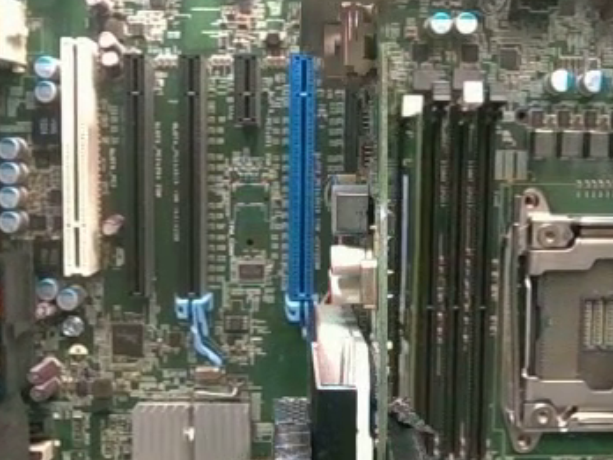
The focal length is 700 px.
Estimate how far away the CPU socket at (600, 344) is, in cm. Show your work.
Physical size ≈ 8.3 cm
Edge pixels: (600, 215), (600, 430)
Size in pixels = 430 − 215 = 215 px
Depth = focal length × physical size ÷ size in pixels = 700 × 8.3 ÷ 215 = 27.0 cm
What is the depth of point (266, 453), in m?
0.270
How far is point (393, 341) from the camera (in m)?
0.264
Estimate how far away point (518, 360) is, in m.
0.261
